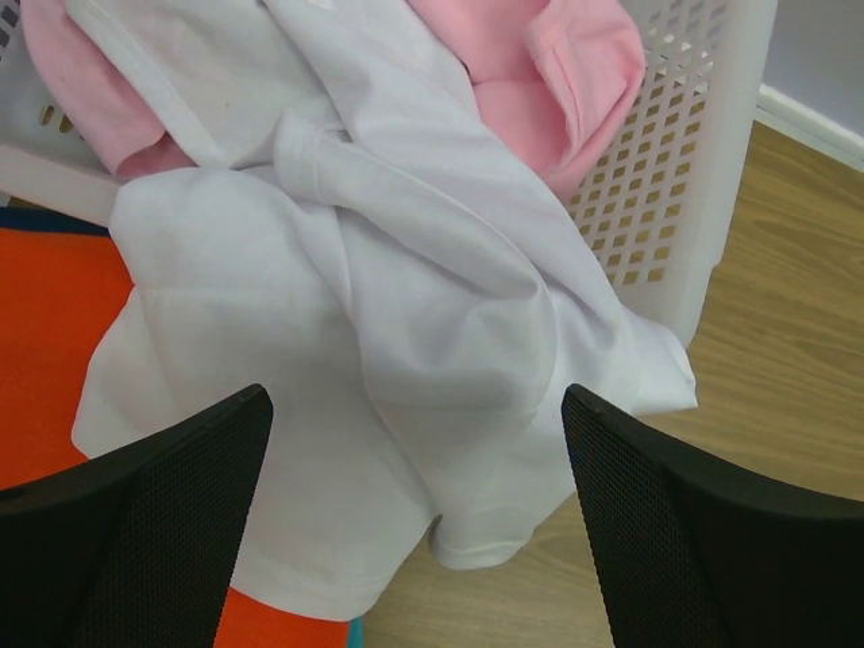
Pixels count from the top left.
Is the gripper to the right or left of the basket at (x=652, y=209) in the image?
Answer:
left
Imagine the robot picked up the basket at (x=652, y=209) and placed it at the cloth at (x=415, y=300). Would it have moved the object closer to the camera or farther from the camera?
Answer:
closer
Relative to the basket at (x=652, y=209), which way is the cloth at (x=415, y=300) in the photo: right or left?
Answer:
left
